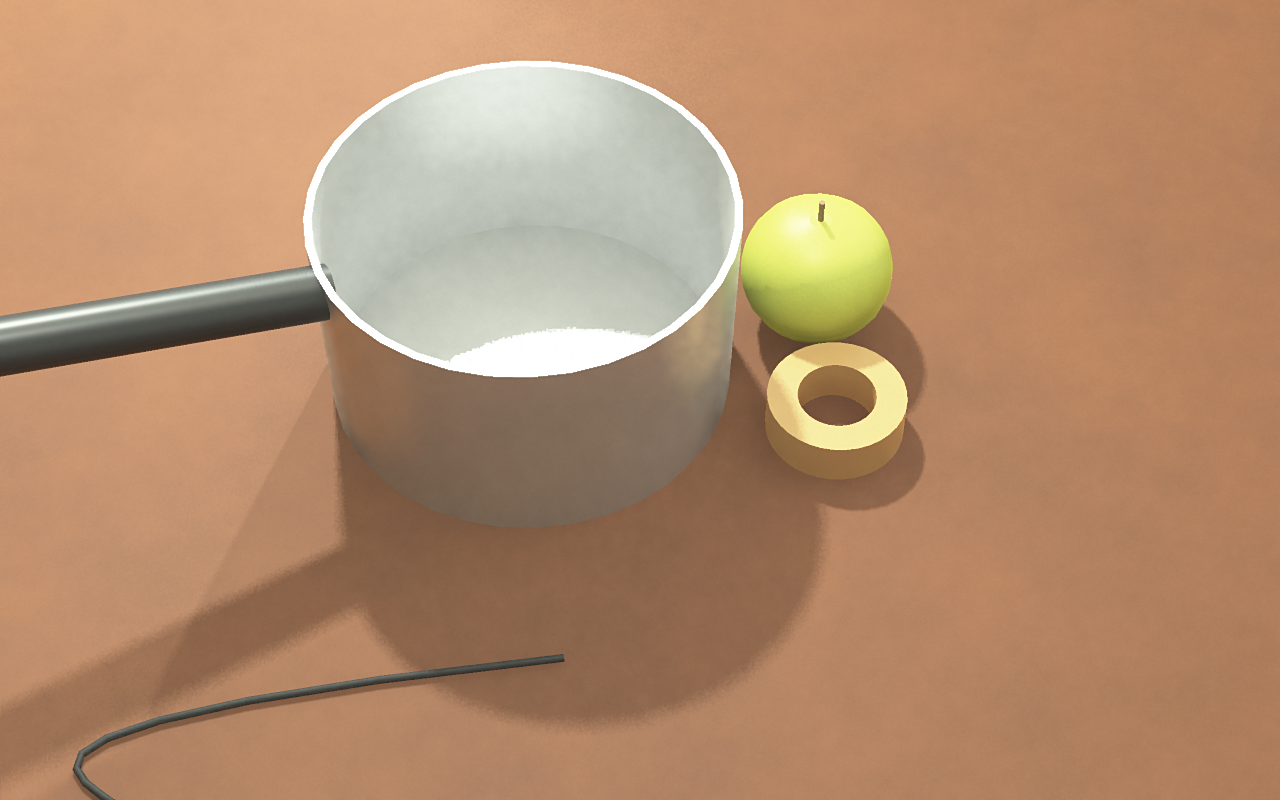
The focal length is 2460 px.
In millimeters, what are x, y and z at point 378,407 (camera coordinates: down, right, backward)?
(3, -101, -946)

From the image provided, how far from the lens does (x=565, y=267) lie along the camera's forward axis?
1.06 m

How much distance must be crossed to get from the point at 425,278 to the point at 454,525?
0.13 meters

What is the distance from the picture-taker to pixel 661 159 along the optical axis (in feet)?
3.33

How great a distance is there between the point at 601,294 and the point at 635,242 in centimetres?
3.1

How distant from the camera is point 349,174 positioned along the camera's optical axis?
3.248 feet

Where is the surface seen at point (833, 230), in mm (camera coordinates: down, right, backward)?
(-69, 78, -997)

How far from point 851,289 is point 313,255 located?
0.716 feet

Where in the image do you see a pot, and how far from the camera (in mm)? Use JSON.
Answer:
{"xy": [489, 276], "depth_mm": 1053}

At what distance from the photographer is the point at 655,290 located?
1048mm

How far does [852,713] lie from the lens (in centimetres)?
91.7

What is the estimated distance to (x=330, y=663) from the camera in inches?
36.64

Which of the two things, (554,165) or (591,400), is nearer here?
(591,400)

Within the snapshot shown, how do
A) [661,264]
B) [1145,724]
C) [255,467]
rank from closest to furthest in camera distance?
[1145,724]
[255,467]
[661,264]

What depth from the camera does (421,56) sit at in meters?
1.15

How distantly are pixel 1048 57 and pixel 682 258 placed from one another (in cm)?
22.5

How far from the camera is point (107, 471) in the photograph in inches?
38.96

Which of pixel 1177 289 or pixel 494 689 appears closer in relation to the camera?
pixel 494 689
